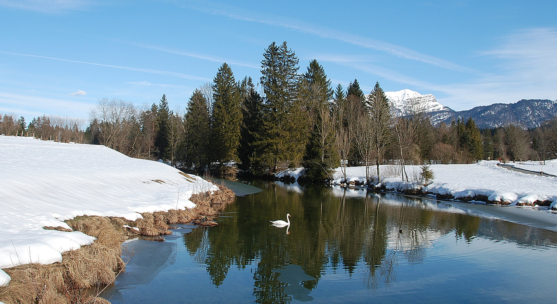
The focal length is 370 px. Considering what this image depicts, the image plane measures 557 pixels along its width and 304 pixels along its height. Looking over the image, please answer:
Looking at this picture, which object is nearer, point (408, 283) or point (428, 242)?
point (408, 283)

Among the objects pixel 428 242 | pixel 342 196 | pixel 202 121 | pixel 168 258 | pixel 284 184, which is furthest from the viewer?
pixel 202 121

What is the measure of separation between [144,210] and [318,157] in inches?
1089

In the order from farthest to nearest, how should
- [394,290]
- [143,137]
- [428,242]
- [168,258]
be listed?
[143,137]
[428,242]
[168,258]
[394,290]

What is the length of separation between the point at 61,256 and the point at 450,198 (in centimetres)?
2679

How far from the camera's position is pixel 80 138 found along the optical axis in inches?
2207

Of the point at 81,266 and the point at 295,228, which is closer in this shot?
the point at 81,266

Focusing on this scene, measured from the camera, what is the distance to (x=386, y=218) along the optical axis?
1935cm

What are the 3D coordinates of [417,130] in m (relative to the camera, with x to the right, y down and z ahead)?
(18.63, -2.92, 51.10)

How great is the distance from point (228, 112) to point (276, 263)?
40501 millimetres

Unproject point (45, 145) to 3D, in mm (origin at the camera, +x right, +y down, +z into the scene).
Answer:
(-24429, -724, 36647)

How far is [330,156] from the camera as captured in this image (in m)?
40.5

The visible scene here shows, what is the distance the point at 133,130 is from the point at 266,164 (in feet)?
121

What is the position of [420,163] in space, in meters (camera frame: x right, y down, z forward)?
(16.86, 1.40, 45.26)

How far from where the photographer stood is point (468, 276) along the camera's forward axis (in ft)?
33.2

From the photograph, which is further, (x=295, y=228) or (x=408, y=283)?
(x=295, y=228)

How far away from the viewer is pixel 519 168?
4901 cm

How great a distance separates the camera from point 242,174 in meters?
51.6

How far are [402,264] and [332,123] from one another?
1246 inches

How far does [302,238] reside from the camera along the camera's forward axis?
45.5 ft

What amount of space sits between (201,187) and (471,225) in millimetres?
16721

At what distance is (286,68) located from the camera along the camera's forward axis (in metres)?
49.0

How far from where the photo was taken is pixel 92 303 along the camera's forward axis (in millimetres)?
6259
